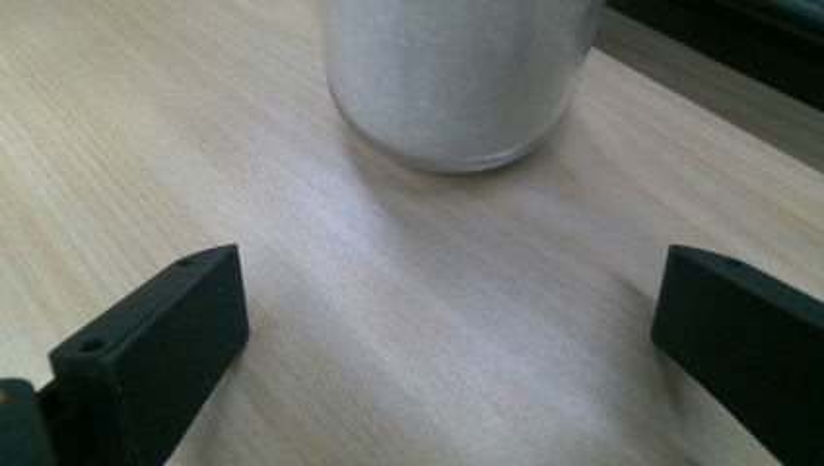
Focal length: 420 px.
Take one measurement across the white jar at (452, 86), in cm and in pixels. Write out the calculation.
True span ≈ 7.8 cm
Edge pixels: (329, 86), (576, 86)
Span in pixels = 576 − 329 = 247 px
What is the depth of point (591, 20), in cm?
11.3
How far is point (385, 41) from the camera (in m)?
0.11
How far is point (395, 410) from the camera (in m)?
0.12
